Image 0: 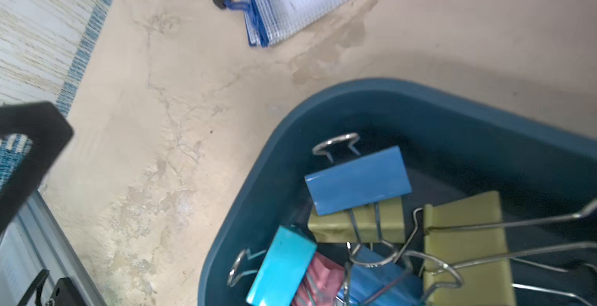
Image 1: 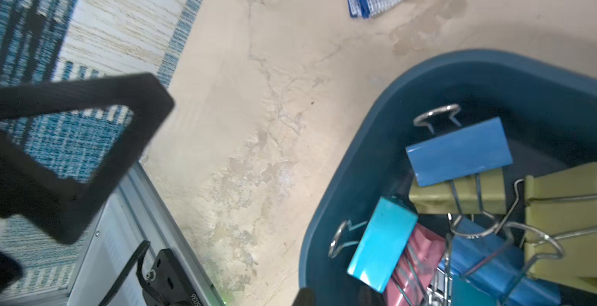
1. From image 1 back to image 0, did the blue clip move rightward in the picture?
no
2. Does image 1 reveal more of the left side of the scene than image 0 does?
yes
